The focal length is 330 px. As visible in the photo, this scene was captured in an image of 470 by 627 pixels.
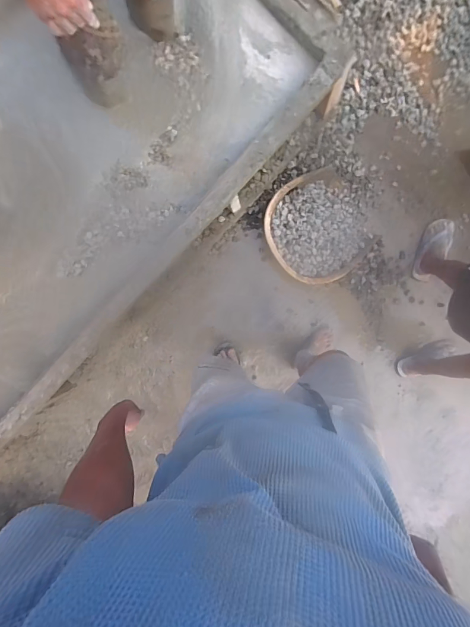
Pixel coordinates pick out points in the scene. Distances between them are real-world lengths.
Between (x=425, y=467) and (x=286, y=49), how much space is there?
171.9 cm

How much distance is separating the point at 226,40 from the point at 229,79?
0.359 ft

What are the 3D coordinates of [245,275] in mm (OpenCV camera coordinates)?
(49, -165, 1444)

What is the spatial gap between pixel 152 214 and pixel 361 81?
0.979 metres

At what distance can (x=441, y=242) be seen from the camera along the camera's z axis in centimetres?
130.7

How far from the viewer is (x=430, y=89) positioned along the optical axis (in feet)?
4.238

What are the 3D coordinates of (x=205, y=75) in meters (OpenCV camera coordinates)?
(-0.090, -0.742, 1.047)

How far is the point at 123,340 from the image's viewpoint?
1.376 metres

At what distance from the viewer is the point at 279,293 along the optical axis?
1442mm

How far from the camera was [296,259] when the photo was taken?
1306 millimetres

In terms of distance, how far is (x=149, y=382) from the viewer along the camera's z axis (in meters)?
1.444

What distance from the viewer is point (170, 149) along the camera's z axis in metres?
1.092

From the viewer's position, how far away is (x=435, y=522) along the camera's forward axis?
1.435m

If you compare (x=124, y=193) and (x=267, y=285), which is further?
(x=267, y=285)

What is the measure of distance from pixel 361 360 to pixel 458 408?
19.16 inches

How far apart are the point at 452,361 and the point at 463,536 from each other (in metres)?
0.797

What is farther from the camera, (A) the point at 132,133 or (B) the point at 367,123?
(B) the point at 367,123

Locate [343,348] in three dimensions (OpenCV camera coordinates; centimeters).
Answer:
(47.5, 15.1, 141.9)

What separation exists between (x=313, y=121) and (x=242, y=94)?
1.035 feet

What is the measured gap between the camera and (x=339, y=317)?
1.417 meters
